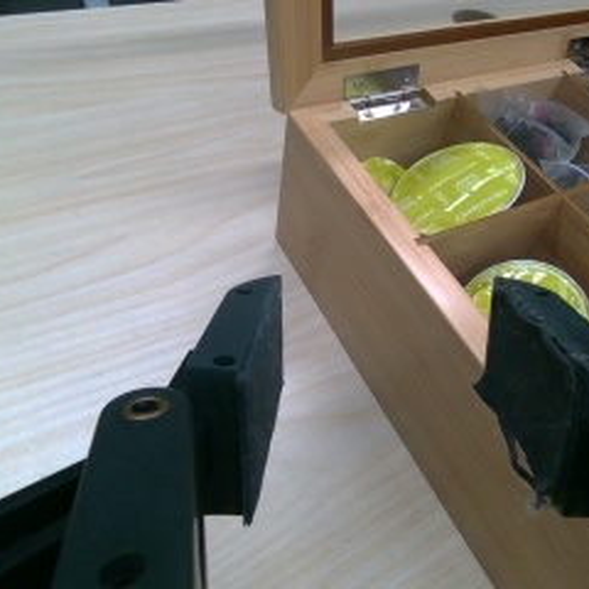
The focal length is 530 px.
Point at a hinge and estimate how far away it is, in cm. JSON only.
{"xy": [386, 92], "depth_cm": 23.0}
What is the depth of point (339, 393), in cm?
22.1
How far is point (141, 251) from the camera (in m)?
0.25
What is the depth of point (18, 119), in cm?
29.4
